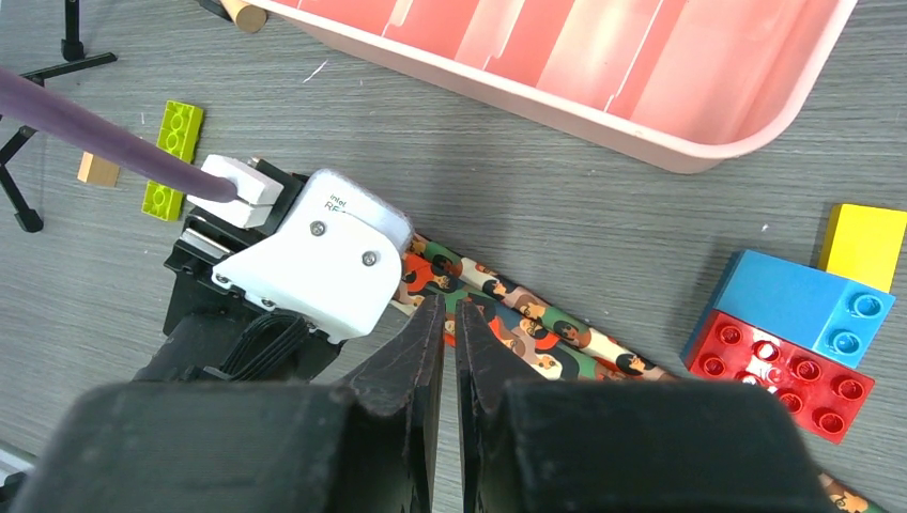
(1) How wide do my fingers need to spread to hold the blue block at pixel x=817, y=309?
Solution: Around 0.032 m.
